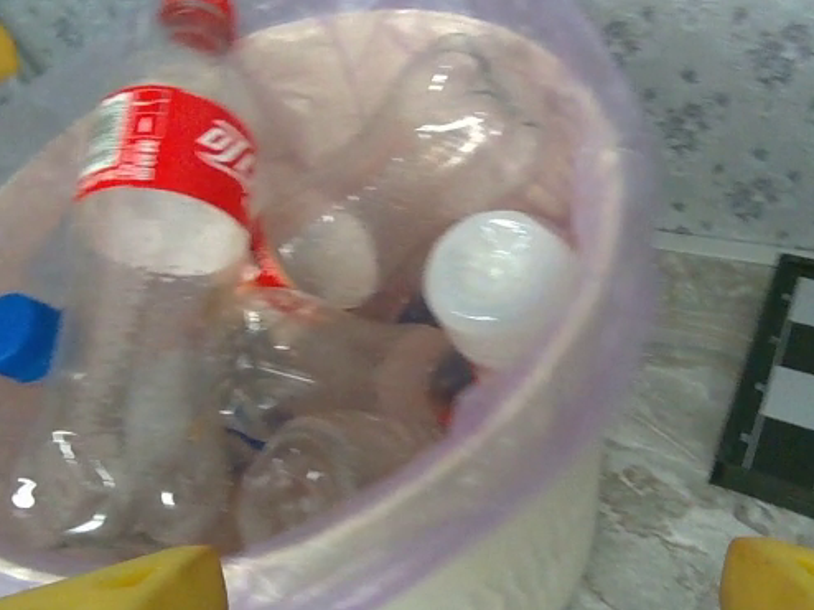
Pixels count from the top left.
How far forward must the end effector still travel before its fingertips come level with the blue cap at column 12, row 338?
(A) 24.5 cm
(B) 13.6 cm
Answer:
(B) 13.6 cm
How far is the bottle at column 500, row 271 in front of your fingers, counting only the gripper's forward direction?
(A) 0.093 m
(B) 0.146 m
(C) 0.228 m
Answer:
(B) 0.146 m
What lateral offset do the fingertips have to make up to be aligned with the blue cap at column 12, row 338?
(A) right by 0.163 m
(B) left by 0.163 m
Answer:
(B) left by 0.163 m
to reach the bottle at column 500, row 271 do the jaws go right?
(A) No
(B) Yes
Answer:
(B) Yes
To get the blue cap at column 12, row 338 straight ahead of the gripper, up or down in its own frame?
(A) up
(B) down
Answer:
(B) down
